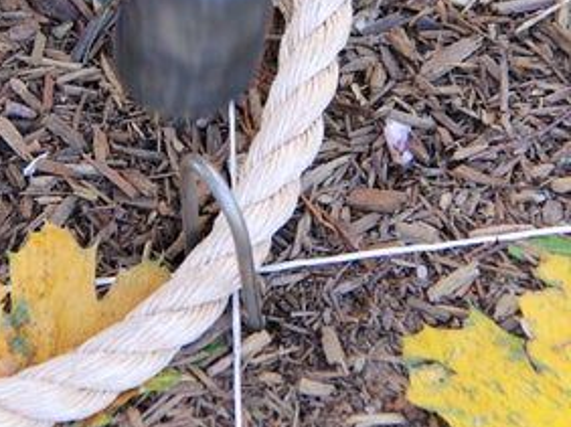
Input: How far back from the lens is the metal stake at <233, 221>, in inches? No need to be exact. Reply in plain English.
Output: The distance between the lens and the metal stake at <233, 221> is 51 in.
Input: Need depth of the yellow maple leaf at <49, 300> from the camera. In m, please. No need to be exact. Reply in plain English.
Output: In camera coordinates, the yellow maple leaf at <49, 300> has a depth of 1.38 m.
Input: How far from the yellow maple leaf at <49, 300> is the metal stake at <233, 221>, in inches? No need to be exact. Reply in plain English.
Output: The distance from the metal stake at <233, 221> to the yellow maple leaf at <49, 300> is 5 in.
